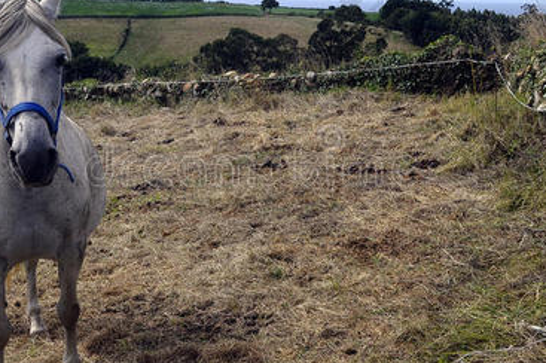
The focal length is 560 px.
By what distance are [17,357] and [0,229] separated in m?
1.31

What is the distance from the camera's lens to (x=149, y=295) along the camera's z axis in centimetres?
436

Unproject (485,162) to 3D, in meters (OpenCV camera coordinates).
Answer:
(2.35, -0.21, 6.24)

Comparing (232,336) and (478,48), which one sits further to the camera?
(478,48)

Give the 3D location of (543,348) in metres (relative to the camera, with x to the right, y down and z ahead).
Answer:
(1.44, 0.89, 3.06)

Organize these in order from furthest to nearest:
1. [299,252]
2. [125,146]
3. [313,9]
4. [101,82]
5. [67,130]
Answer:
1. [313,9]
2. [101,82]
3. [125,146]
4. [299,252]
5. [67,130]

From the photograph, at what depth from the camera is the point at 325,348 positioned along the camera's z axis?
351 centimetres

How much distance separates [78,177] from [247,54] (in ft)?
44.4

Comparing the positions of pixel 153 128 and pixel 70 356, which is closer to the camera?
pixel 70 356

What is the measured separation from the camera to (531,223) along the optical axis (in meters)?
4.60

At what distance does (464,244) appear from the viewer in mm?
4538

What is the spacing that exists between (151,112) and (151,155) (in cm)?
333

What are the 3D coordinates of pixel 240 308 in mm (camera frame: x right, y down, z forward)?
(-237, 909, 4054)

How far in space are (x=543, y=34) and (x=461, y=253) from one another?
5.81m

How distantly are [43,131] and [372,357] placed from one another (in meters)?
2.23

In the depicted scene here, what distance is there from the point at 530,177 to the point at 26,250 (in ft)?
14.2

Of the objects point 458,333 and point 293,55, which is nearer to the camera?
point 458,333

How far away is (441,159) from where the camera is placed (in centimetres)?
667

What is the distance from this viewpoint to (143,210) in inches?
240

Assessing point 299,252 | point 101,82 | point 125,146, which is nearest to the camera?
point 299,252

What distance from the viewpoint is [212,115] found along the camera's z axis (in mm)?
10233

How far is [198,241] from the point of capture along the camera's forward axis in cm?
522

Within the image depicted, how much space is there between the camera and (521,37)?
962 cm
